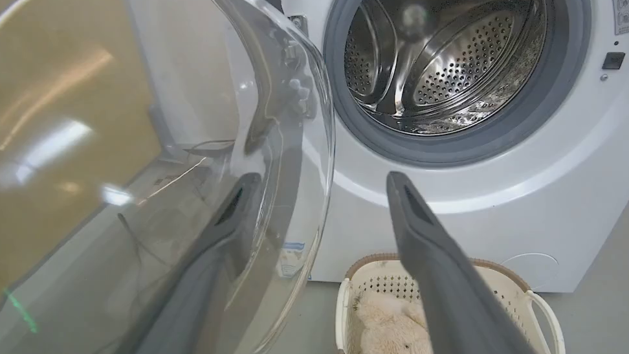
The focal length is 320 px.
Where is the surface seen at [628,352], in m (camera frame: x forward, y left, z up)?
(0.516, -0.561, -0.316)

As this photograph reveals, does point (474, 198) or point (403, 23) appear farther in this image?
point (403, 23)

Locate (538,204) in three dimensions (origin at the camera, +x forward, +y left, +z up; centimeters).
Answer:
(48.5, -35.8, -4.5)

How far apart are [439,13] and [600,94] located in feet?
1.369

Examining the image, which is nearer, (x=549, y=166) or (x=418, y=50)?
(x=549, y=166)

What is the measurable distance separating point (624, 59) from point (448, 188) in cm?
28.5

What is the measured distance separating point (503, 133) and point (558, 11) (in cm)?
17.0

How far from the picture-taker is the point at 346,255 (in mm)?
619

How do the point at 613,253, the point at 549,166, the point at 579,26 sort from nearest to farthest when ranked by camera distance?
the point at 579,26 → the point at 549,166 → the point at 613,253

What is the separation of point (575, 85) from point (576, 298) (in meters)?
0.472

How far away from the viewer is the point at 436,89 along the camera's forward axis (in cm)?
79.7

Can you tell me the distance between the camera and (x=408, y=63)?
76.6cm

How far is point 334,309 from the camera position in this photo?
66.3 cm

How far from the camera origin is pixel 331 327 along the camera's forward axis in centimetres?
63.3

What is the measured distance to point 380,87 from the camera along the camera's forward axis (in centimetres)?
81.4

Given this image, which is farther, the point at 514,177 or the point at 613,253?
the point at 613,253

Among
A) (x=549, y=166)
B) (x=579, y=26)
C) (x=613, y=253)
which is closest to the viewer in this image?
(x=579, y=26)

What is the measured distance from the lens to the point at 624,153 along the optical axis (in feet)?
1.352

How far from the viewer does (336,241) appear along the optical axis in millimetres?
600

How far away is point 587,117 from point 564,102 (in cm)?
4.2

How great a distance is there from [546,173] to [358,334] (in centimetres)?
38.0

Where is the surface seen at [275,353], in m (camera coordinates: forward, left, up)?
(0.604, 0.071, -0.330)

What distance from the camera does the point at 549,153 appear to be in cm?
45.2
